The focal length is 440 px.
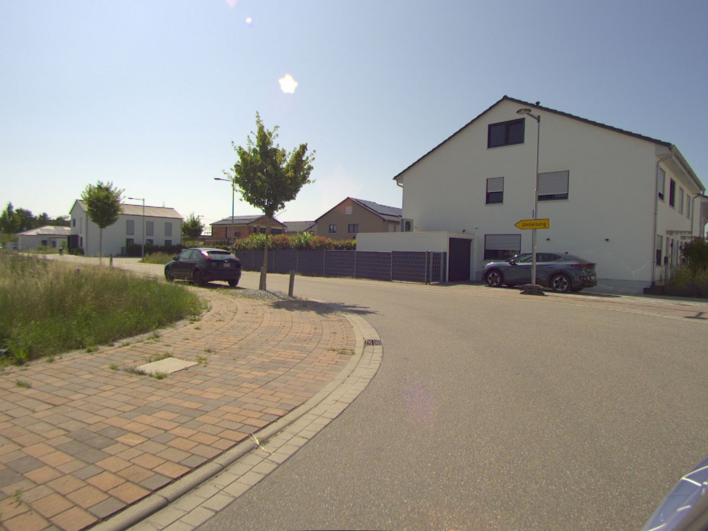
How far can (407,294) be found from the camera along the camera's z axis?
1590 centimetres

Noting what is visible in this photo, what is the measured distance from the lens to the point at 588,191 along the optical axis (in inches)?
790

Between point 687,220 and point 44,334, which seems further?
point 687,220

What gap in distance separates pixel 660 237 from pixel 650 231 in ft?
1.52

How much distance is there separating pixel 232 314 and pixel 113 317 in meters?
2.94

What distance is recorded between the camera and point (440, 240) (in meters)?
21.8

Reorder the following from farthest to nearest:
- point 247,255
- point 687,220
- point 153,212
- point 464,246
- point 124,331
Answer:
point 153,212 > point 247,255 > point 687,220 > point 464,246 > point 124,331

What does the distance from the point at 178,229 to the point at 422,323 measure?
67.2 m

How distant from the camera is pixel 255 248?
30.6m

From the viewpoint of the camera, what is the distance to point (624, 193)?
19.1m

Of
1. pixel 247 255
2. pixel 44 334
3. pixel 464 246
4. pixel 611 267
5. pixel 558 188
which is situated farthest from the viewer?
pixel 247 255

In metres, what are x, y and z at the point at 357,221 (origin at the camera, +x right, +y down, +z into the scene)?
(0.54, -6.41, 66.13)

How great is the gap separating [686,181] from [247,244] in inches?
1061

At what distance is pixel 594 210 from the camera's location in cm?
1989

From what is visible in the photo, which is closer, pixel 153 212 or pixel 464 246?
pixel 464 246

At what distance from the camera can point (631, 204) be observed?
62.2 feet

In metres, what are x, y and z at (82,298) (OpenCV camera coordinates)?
(-4.46, 0.52, 7.10)

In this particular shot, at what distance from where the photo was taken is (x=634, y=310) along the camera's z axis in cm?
1209

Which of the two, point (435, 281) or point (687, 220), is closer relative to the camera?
point (435, 281)

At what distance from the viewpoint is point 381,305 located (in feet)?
42.2

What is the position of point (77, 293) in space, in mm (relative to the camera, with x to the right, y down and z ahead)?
(-4903, 469, 7655)

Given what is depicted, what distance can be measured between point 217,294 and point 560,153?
16.7m

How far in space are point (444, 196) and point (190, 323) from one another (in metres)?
19.2
